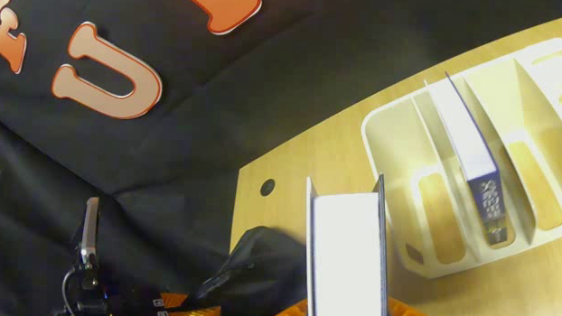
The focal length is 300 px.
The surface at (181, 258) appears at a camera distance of 92.5 centimetres.
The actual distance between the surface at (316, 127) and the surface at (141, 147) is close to 52.6 centimetres.
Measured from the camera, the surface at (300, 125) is 78.8 centimetres away.
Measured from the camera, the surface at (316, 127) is 78.4 centimetres away.
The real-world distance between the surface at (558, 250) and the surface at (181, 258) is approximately 104.3 centimetres.
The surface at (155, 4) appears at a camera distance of 42.8 centimetres.
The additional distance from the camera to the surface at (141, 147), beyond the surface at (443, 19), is 34.7 centimetres.
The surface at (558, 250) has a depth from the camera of 23.1 centimetres.
